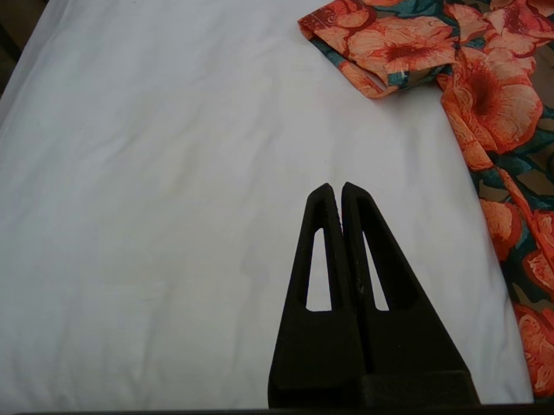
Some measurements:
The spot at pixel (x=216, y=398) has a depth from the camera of 26.0 centimeters.
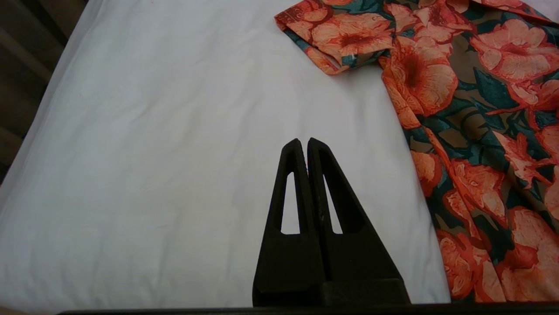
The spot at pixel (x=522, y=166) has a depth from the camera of 27.5 centimeters.
